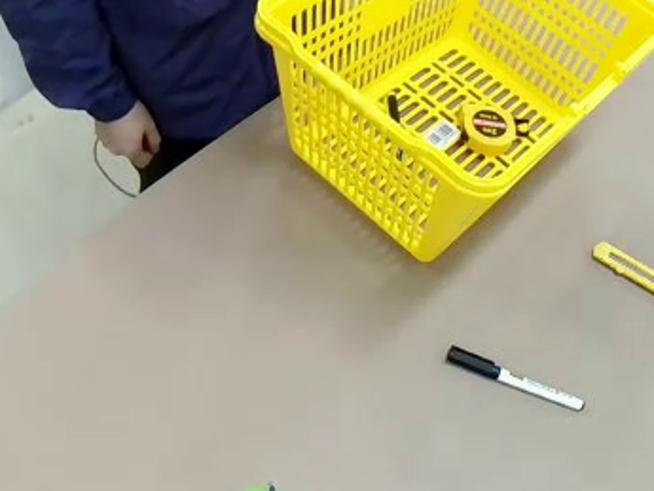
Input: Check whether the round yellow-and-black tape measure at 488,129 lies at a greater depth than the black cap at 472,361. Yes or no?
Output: yes
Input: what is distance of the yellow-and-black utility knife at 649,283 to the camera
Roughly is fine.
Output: About 66 cm from the camera.
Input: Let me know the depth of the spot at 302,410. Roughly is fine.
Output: It's 57 cm away.
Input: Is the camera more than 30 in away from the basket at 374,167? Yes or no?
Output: no
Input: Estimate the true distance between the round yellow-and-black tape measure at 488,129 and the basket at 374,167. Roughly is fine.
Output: Roughly 21 cm in a straight line.
